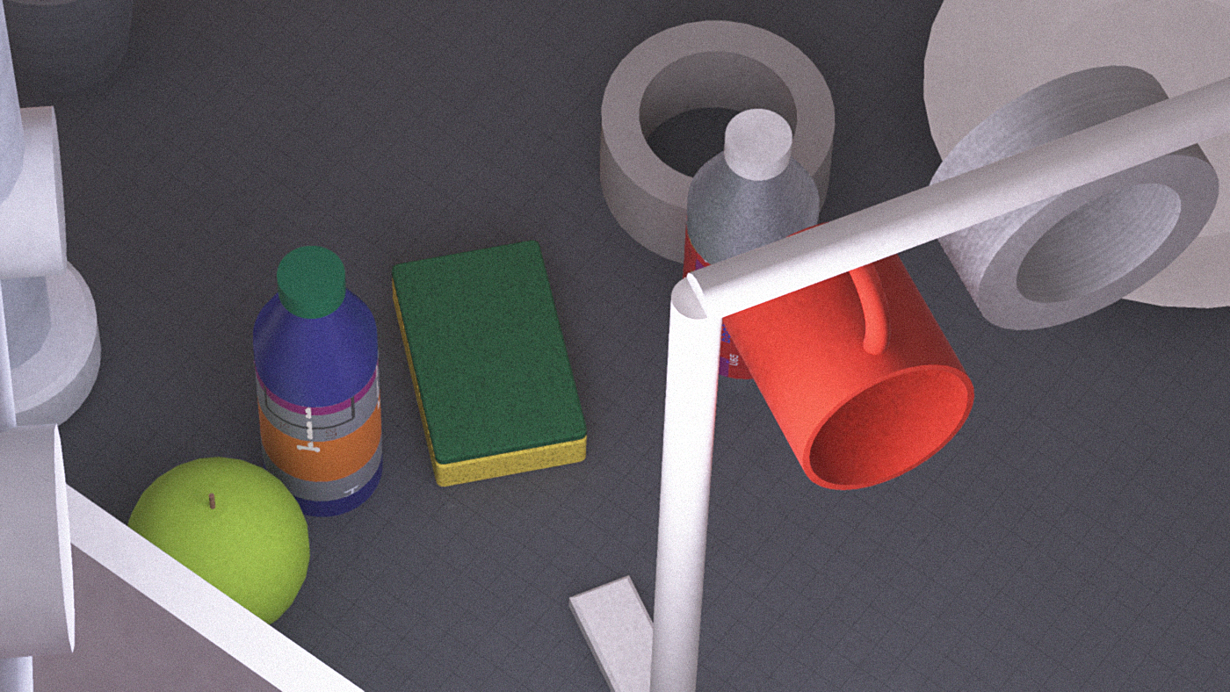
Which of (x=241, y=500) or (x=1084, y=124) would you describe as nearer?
(x=1084, y=124)

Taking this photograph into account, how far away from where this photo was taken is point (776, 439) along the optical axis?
7.400ft

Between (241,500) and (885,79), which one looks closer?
(241,500)

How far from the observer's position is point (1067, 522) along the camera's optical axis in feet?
7.332

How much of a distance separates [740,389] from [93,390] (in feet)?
1.004

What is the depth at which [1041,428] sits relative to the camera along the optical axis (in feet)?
7.420

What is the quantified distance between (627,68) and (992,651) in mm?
340

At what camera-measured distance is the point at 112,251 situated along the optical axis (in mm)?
2304

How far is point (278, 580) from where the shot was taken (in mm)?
2148

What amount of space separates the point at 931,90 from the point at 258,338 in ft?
1.278

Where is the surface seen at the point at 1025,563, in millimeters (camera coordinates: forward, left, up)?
(2223, -191, -101)

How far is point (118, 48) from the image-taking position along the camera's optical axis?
92.15 inches

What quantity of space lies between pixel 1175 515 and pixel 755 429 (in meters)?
0.201

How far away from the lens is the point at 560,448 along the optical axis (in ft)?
7.317

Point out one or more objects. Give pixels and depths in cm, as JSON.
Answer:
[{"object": "sponge", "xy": [488, 363], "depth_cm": 224.2}, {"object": "mug", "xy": [856, 373], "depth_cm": 189.2}]

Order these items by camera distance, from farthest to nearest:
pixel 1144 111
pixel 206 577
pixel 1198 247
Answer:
pixel 1198 247 → pixel 206 577 → pixel 1144 111

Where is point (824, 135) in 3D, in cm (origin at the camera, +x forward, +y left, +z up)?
(228.9, -10.0, 10.1)

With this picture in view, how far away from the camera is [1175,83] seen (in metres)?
2.362
